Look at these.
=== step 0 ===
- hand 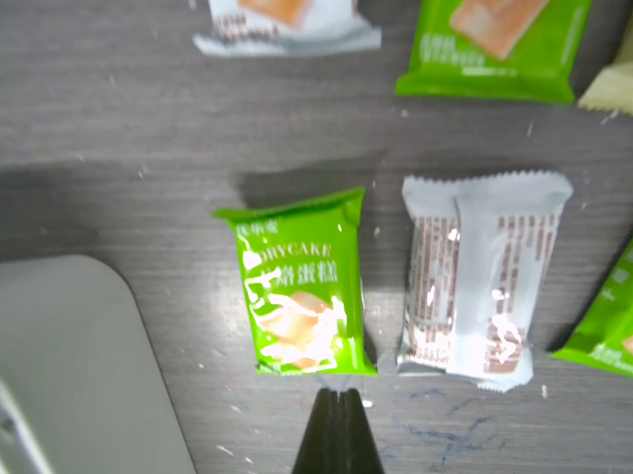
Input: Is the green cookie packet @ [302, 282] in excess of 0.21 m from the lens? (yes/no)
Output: no
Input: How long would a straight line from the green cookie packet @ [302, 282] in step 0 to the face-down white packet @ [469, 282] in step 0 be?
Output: 0.059 m
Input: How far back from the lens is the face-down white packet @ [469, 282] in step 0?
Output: 0.100 m
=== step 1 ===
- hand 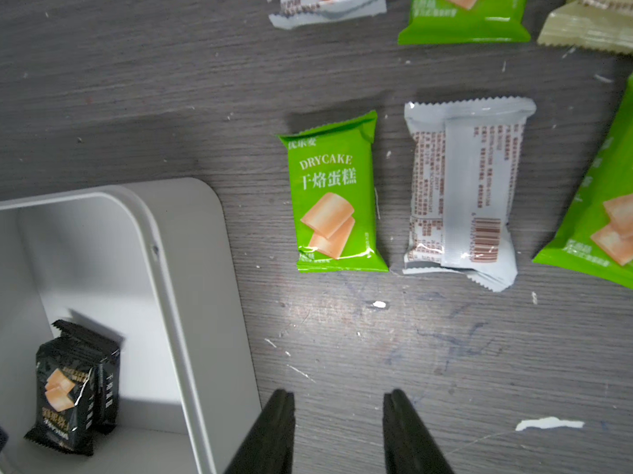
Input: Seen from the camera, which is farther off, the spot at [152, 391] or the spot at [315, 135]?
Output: the spot at [152, 391]
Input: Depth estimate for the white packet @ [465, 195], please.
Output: 0.132 m
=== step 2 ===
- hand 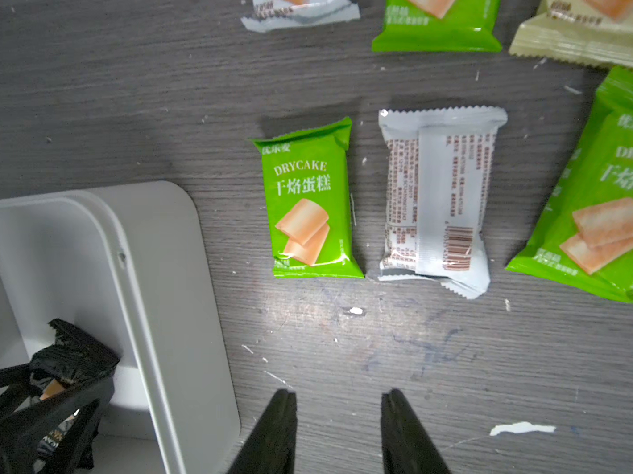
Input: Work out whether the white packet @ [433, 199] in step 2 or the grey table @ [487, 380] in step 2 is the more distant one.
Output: the grey table
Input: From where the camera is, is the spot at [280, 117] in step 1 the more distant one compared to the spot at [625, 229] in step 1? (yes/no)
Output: yes
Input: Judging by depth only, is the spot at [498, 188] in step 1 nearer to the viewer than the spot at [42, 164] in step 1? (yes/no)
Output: yes
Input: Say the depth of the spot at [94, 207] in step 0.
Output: 0.134 m
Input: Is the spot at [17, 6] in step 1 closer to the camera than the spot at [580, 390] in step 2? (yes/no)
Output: no
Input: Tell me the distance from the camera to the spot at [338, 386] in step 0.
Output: 0.141 m
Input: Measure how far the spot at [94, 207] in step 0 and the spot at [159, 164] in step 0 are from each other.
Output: 0.036 m
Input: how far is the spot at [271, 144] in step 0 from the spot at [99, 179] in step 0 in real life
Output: 0.072 m
